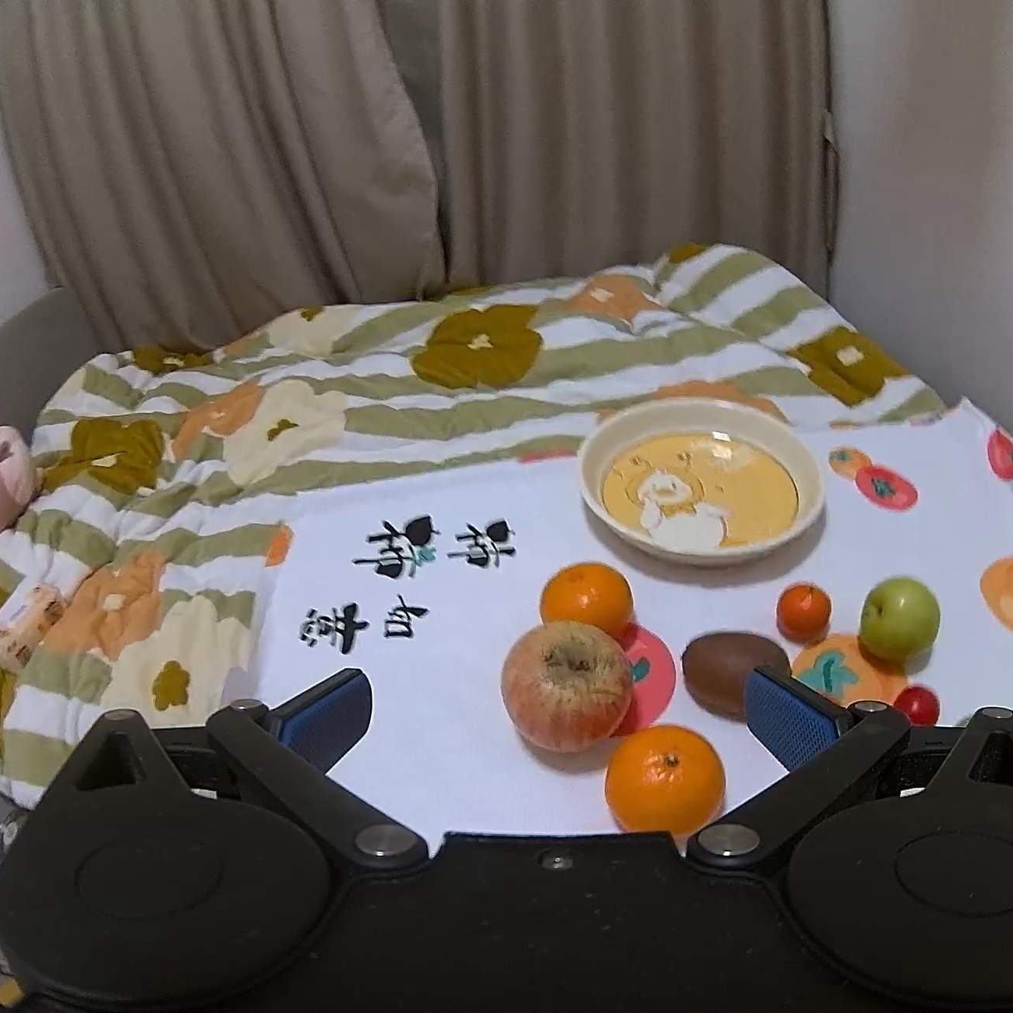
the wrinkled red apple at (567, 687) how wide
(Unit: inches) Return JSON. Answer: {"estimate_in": 2.7}
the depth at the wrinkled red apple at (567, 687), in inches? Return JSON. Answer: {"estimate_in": 11.2}
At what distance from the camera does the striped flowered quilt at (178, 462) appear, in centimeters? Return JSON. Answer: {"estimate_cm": 93.6}
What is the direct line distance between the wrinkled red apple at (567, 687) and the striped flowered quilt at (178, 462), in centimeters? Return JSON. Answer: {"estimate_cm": 100.5}
